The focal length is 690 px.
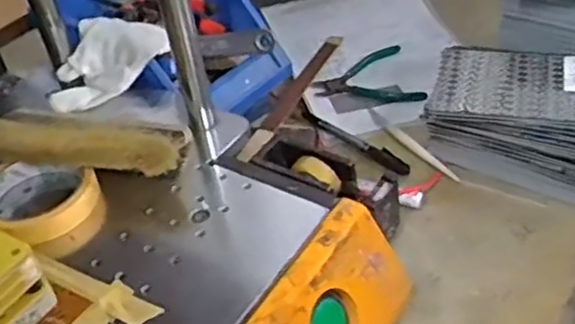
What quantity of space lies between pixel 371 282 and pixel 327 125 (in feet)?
0.773

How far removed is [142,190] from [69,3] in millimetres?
321

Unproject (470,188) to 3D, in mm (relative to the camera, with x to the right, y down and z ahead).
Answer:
(176, 25, 658)

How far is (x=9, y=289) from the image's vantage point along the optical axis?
420 millimetres

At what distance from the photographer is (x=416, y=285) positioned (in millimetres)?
574

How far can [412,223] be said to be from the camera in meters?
0.625

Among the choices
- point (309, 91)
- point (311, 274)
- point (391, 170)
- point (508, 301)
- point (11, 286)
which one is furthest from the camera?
point (309, 91)

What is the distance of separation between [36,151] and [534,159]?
433 mm

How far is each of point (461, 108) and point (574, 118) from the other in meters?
0.099

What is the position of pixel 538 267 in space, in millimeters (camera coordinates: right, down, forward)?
(213, 90, 580)

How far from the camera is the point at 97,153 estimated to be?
1.811 ft

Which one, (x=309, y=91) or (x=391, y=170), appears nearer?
(x=391, y=170)

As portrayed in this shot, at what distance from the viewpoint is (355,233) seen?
52.5cm

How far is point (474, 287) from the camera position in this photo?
567 mm

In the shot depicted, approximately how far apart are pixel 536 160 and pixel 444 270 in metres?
0.141

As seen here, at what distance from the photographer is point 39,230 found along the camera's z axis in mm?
535

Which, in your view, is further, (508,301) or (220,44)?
(220,44)

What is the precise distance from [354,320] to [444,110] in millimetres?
229

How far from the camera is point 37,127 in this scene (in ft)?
1.952

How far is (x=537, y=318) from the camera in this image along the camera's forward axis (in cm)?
54.1

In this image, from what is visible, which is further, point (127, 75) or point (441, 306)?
point (127, 75)

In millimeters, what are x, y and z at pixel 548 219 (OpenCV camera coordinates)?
(234, 52, 612)

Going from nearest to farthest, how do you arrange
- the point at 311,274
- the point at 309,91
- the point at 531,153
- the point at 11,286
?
the point at 11,286, the point at 311,274, the point at 531,153, the point at 309,91
